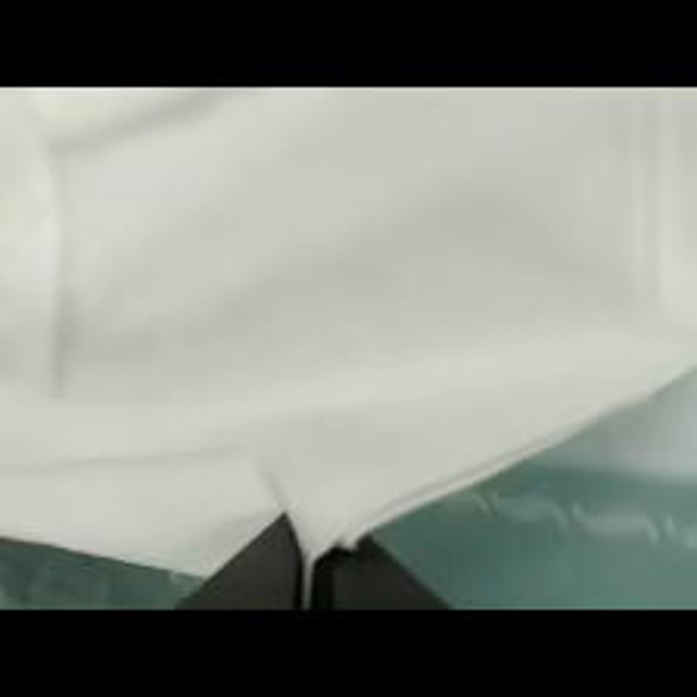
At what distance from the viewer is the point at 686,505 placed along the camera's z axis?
0.275 meters

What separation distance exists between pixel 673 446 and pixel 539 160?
0.401 ft

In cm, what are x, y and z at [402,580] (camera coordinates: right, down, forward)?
(2.0, 3.9, 14.4)

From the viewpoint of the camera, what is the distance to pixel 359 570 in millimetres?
149

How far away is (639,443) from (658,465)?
1.1 cm

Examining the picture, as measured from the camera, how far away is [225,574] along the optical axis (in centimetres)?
14.6

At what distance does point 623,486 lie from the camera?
0.936ft

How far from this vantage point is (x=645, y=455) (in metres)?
0.281

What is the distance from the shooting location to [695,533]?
0.274 m

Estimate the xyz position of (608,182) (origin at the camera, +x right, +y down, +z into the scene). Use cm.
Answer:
(11.6, -7.8, 27.1)

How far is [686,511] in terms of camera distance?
0.275 m

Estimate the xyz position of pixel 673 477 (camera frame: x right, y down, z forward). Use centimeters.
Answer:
(14.3, 3.5, 27.7)

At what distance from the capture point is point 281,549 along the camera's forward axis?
0.161 metres

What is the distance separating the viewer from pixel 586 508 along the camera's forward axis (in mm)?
292
